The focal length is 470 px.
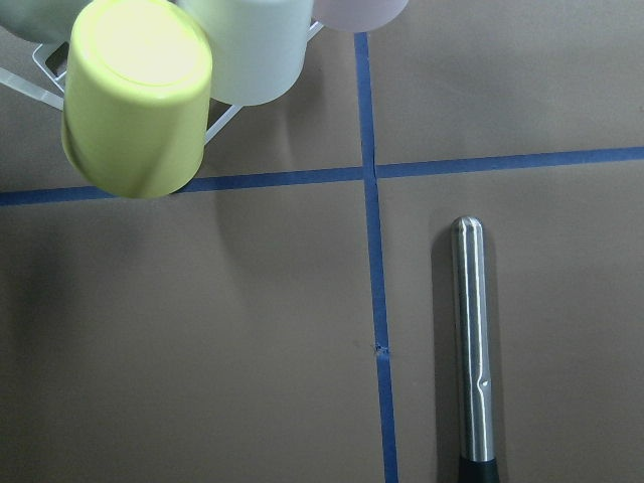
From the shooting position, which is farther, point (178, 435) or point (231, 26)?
point (178, 435)

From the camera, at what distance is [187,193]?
0.35m

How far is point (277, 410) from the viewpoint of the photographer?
350 mm

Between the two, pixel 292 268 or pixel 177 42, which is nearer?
pixel 177 42

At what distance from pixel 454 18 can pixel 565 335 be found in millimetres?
250

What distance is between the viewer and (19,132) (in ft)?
1.14

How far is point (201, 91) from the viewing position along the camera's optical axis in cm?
20.9

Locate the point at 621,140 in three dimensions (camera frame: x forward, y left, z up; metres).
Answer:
(0.347, -0.222, 0.077)

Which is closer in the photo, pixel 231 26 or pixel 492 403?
pixel 231 26

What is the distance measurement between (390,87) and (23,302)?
0.32m

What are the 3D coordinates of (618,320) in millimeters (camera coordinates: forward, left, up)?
(349, -221, -57)

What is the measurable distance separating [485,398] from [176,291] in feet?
0.78

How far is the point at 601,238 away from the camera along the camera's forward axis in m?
0.35

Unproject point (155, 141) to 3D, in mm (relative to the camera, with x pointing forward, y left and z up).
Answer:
(217, 77, 48)

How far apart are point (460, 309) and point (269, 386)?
152 millimetres

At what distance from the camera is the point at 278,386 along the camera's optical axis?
0.35 meters

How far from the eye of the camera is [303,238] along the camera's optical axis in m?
0.35

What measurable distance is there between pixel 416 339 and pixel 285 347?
0.321ft

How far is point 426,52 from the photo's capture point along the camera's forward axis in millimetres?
346

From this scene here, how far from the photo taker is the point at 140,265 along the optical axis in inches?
13.71

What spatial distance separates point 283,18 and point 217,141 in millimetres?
152
